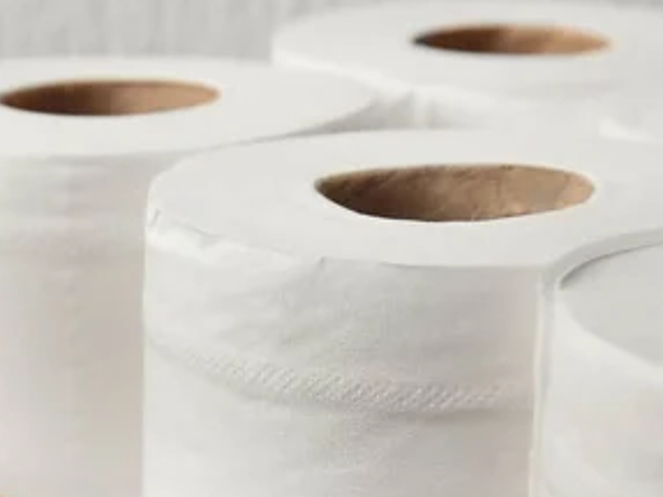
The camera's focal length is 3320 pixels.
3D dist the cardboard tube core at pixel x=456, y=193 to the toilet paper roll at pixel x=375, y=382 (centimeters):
7.2
